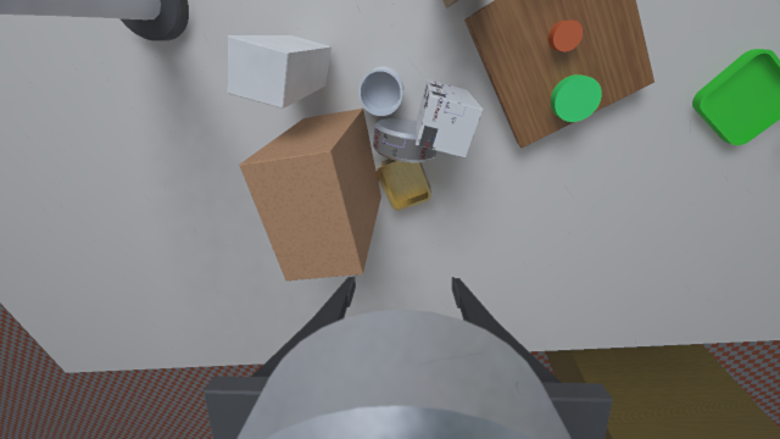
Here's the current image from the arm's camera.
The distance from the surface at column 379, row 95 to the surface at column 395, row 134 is 0.084 m.
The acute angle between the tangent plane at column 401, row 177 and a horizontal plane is 0 degrees.
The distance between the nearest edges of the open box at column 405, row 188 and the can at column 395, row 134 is 0.009 m.
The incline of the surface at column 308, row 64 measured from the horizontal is 90 degrees.
